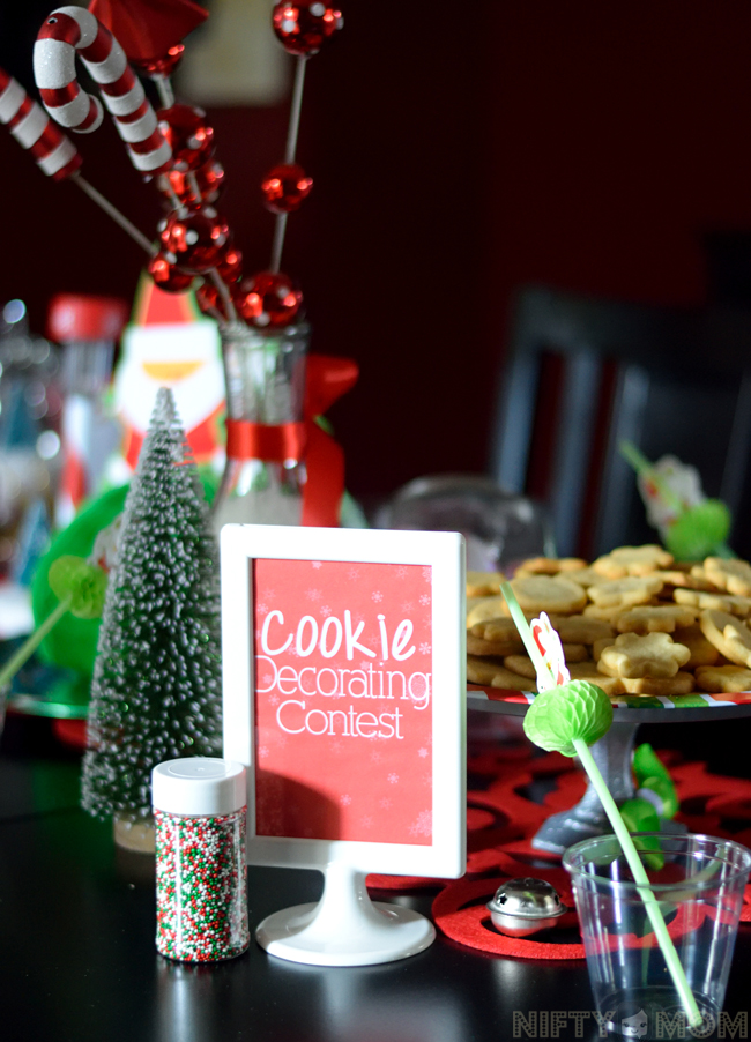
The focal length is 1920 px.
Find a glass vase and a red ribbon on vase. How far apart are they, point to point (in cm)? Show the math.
Glass vase: at (268, 407), depth: about 112.8 cm
Red ribbon on vase: at (305, 440), depth: about 114.7 cm
Gap across the image: about 2.8 cm
Depth gap = 114.7 - 112.8 = 1.9 cm
Straight-line distance = sqrt(gap across the image^2 + depth gap^2) = sqrt(2.8^2 + 1.9^2) = 3.4 cm
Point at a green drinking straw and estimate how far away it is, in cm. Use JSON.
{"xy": [573, 737], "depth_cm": 85.7}
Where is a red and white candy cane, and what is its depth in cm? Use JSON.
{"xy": [109, 82], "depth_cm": 102.1}
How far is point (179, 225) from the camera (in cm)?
104.4
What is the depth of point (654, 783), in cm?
107.7
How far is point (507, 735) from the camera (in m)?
1.25
